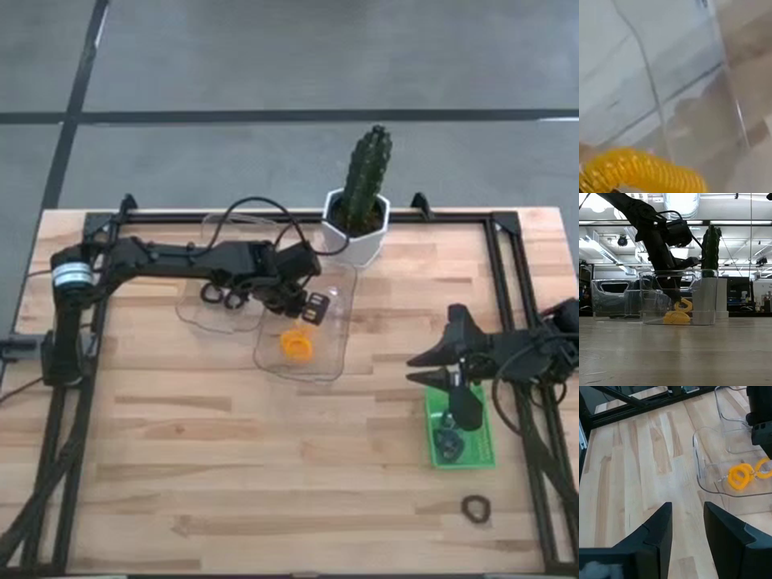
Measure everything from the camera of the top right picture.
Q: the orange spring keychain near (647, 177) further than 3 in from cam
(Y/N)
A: Y
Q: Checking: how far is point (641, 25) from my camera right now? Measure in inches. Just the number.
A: 6.8
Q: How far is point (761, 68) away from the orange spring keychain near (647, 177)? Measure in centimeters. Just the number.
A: 11.1
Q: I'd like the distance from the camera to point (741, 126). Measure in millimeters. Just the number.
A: 200
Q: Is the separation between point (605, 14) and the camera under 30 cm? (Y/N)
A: Y
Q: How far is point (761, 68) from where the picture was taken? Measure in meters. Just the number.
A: 0.207
